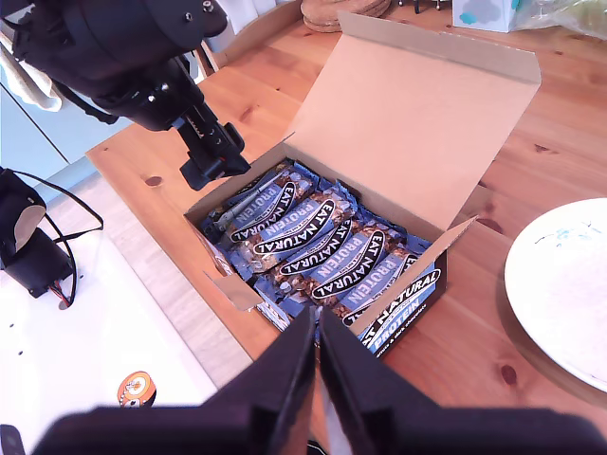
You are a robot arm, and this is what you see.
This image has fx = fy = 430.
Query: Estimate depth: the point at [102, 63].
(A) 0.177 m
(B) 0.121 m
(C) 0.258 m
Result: C
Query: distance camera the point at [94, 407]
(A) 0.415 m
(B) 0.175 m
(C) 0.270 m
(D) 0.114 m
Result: A
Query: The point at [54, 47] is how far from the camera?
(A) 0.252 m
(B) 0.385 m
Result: A
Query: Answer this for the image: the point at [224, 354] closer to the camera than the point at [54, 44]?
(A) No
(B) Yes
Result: A
